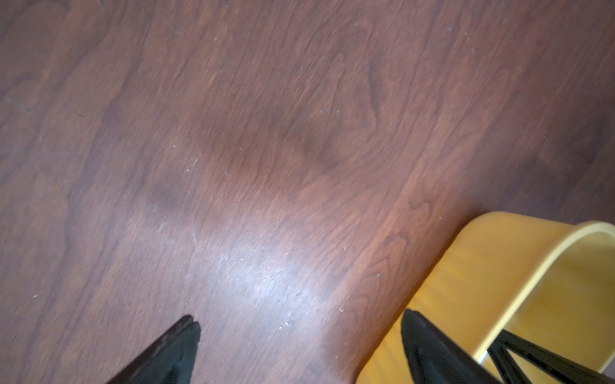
Measured from the camera, the farther of point (240, 81) and point (407, 78) is point (407, 78).
From the viewpoint of this photo, point (263, 105) is 12.8 cm away.
From the viewpoint of this photo, point (283, 326) is 16.8 cm away.
Relative to the camera, point (176, 108) sits at a depth of 11.8 cm.
Between point (93, 363) and point (145, 43), the one that lies farther from the camera is point (93, 363).
Measured in 3D, the distance from point (145, 43) to point (93, 363) is 18.5 cm.
